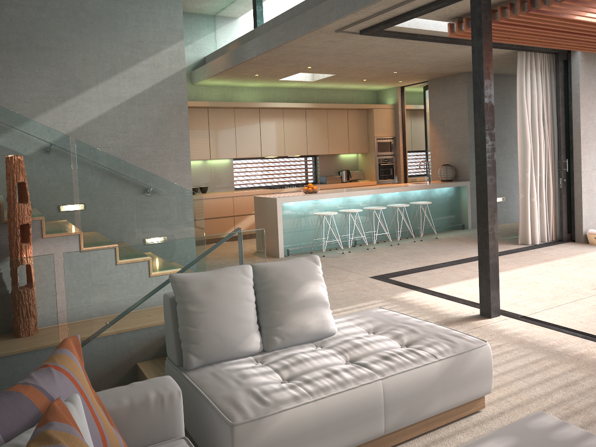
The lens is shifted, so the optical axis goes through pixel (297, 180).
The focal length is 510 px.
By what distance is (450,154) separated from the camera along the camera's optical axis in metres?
10.1

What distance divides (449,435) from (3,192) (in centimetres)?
423

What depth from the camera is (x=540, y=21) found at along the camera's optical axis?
5.30 metres

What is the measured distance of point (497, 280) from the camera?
453 centimetres

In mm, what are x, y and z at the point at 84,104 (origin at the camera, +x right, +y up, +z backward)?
(-2613, 929, -6300)

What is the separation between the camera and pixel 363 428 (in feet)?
7.96

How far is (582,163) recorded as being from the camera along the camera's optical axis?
25.7ft

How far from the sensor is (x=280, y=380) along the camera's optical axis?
100 inches

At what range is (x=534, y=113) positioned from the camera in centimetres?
784

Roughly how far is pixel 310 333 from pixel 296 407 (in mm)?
754

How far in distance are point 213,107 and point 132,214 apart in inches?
176

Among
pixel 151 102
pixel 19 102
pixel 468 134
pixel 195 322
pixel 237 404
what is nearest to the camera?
pixel 237 404

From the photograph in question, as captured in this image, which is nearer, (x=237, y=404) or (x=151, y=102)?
(x=237, y=404)

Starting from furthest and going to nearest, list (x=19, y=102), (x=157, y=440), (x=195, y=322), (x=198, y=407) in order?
(x=19, y=102) > (x=195, y=322) > (x=198, y=407) > (x=157, y=440)

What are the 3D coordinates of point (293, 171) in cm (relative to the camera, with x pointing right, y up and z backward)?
(-11, 19, -1101)

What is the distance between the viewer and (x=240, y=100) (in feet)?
33.5

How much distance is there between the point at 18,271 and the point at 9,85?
3783 mm

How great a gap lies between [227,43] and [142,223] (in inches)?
178

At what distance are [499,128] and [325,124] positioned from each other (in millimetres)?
3435

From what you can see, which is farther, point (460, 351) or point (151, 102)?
point (151, 102)

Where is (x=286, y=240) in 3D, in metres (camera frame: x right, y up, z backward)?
(-0.17, -0.93, -7.93)

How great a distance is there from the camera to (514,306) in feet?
16.0

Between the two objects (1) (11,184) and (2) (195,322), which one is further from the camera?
(1) (11,184)
